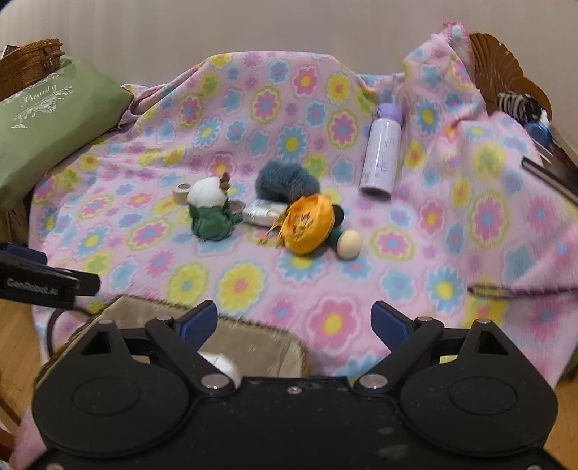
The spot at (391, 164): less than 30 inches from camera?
yes
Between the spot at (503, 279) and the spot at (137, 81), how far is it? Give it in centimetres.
87.2 centimetres
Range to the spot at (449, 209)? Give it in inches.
13.9 inches
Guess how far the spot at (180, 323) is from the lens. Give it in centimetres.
9.7 centimetres
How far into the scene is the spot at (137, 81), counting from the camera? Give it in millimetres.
553 millimetres
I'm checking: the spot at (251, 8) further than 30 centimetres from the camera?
yes
